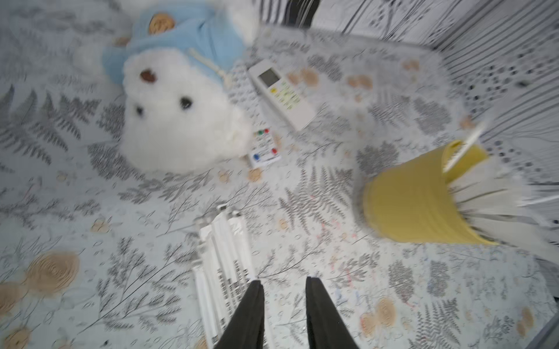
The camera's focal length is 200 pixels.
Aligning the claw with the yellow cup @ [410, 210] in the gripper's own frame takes 6 inches to the right and 2 inches down.
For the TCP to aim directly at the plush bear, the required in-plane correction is 4 inches to the left and 2 inches up.
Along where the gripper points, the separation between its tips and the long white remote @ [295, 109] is 11 inches.
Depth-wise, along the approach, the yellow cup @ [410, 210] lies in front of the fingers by 5 inches.
